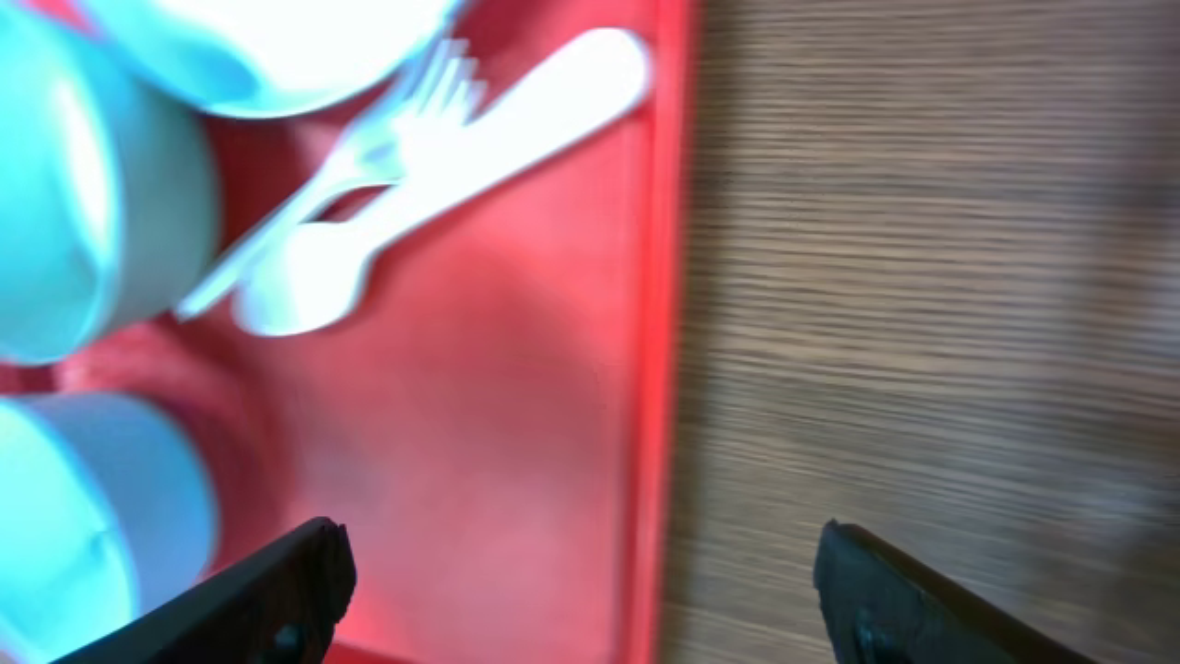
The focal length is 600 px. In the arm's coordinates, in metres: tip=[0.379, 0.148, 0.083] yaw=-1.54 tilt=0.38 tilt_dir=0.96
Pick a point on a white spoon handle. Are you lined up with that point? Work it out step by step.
White spoon handle: at (587, 83)
Going straight down, the gripper lands at: (668, 403)
Gap right in the picture ≈ -0.025 m
Gap up in the picture ≈ 0.085 m
Picture right, in the arm's axes = (cos(yaw), sin(yaw)) = (cos(-1.54), sin(-1.54)) = (0.031, -1.000)
Picture up, in the arm's axes = (-sin(yaw), cos(yaw)) = (1.000, 0.031)
Move = gap right * picture right + gap up * picture up = -0.025 * (0.031, -1.000) + 0.085 * (1.000, 0.031) = (0.084, 0.028) m
New position = tip + move = (0.379, 0.148) + (0.084, 0.028) = (0.463, 0.176) m
Distance to move = sqrt(0.084^2 + 0.028^2) = 0.089 m
Lined up (within 0.02 m)? 0.089 >= 0.02, so no
